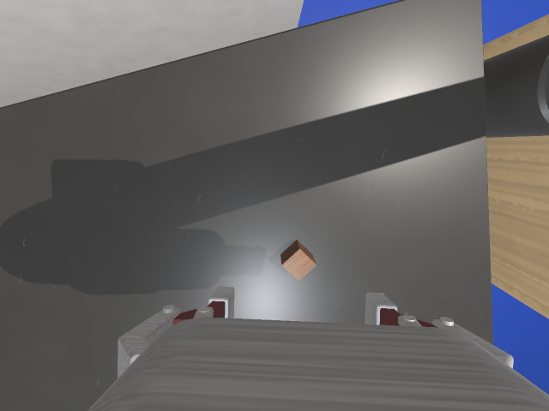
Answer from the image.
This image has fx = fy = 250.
Need to align with the point at 401,173: what's my horizontal and vertical correction?
Answer:
4.1 inches to the right; 3.5 inches up
What up/down adjustment of the end effector, in its own frame, centers it on the point at 485,332?
Answer:
3.5 inches down
Looking at this frame, how far are the fingertips from the block?
Answer:
approx. 3.8 inches
How far forward along the gripper's pointing direction does the point at 485,332 sit relative to the gripper's fingertips?
Answer:
approx. 6.0 inches
Could you tell me how far to the left or right the point at 215,100 is from the fingers?
Answer:
2.7 inches to the left
In the direction the gripper is pointing, how far off is the point at 215,100?
Answer:
approx. 3.2 inches
Compute the depth of the point at 401,173 in camera coordinates.
Answer:
approx. 9.3 inches
